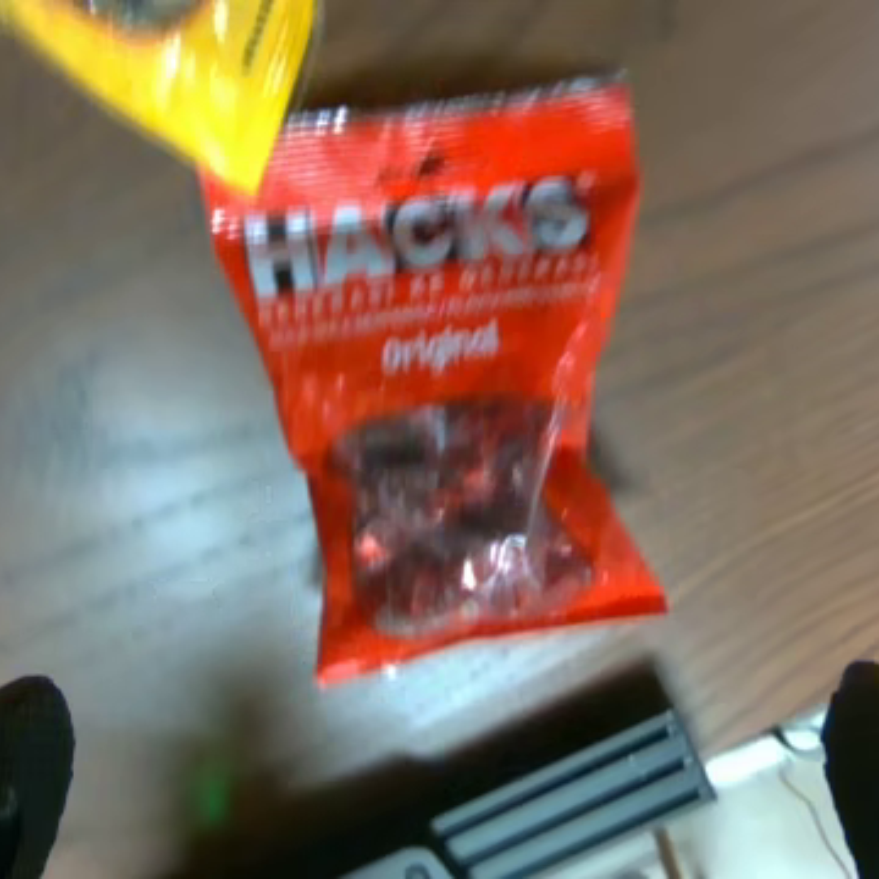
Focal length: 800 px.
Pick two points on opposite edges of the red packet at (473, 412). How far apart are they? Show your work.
Physical size: about 14.8 cm
Edges: (408, 108), (520, 631)
Apparent size = sqrt((520 - 408)^2 + (631 - 108)^2) = 535 px
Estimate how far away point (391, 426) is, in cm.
21.1
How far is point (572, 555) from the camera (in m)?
0.229
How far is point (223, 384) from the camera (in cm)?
23.0
